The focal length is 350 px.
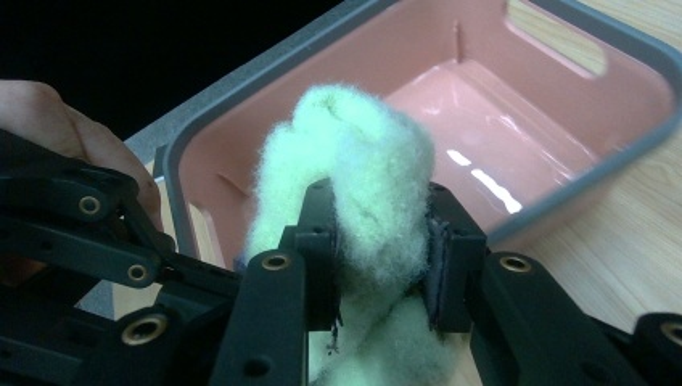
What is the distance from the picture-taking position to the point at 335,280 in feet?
0.253

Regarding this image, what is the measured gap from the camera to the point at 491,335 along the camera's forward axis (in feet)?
0.201

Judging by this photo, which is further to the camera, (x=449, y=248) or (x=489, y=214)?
(x=489, y=214)

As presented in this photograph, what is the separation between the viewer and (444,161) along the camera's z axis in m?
0.272

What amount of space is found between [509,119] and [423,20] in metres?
0.104

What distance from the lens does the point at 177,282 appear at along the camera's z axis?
3.79 inches

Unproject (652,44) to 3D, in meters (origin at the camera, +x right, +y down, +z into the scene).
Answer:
(0.149, -0.071, 0.166)

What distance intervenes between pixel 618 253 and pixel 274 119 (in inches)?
9.97

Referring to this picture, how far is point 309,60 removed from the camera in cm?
26.6

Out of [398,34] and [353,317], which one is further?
[398,34]

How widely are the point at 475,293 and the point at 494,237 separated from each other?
3.51 inches

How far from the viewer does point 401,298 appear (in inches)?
3.37

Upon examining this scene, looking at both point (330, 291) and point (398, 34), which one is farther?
point (398, 34)

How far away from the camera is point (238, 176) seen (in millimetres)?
309

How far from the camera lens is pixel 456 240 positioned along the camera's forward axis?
0.072m

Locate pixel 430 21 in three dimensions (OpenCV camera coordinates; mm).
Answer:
(73, -139, 282)

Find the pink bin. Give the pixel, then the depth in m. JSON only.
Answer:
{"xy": [563, 121], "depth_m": 0.247}

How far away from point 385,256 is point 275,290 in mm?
30
